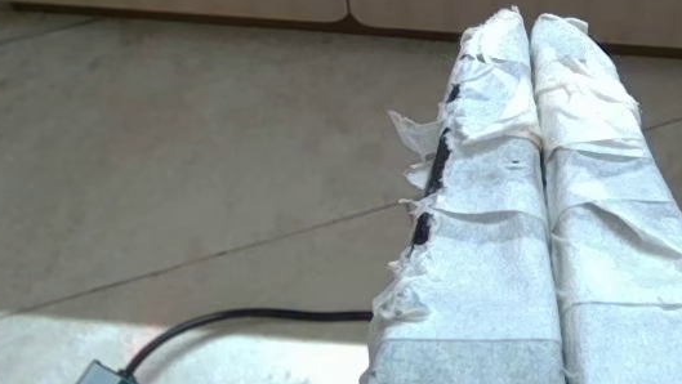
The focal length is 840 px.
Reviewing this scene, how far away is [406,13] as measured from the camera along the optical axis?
0.878m

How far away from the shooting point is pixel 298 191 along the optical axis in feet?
2.839

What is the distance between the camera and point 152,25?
100.0 cm

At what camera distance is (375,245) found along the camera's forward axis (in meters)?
0.825

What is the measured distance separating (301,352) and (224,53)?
366 mm

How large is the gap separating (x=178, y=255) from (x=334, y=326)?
0.169m

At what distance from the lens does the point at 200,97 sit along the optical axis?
939mm

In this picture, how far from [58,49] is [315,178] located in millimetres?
349

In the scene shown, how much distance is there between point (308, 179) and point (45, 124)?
0.960ft

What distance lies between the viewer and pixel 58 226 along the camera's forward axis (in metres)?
0.874

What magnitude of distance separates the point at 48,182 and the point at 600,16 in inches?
22.93

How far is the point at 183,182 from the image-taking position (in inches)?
34.85

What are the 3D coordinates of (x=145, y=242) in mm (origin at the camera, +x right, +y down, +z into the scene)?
(-182, 47, 852)

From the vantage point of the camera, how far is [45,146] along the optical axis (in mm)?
926

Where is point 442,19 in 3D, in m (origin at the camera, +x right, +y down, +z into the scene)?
(0.110, -0.180, 0.875)

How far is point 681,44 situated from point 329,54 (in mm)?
385

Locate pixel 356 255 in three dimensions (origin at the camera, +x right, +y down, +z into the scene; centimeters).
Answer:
(1.9, 6.0, 82.1)

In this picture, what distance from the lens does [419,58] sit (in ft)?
3.070
